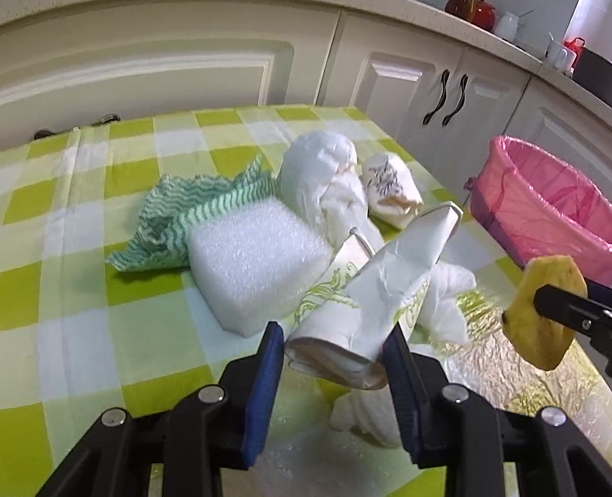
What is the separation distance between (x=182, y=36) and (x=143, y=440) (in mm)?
427

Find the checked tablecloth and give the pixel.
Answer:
(10, 305)

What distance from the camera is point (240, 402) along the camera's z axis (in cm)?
7.7

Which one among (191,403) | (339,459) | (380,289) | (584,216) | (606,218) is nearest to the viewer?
(191,403)

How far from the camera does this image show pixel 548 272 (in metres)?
0.164

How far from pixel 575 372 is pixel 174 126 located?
0.508 metres

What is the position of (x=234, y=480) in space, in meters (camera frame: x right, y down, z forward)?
(-0.040, 0.120, 0.142)

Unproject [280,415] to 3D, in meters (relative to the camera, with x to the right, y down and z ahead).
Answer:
(-0.016, 0.094, 0.173)

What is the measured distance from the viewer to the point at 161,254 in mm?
199

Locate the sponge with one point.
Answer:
(545, 321)

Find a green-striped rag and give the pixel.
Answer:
(183, 218)

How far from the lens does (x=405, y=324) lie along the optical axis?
0.124 metres

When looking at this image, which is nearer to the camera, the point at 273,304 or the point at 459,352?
the point at 273,304

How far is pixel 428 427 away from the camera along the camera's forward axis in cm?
6.6

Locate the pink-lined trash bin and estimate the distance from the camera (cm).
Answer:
[553,213], 26.3 cm

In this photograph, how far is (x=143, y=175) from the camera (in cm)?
29.2

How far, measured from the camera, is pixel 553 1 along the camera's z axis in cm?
62.0

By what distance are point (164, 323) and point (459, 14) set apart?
1099 mm

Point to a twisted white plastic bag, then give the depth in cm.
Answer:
[325,175], 24.0 cm

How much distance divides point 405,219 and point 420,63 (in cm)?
40.6

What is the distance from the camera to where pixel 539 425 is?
0.186 feet

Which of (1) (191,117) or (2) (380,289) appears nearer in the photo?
(2) (380,289)

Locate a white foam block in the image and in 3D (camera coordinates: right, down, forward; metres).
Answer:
[254, 267], at (-0.028, 0.010, 0.180)
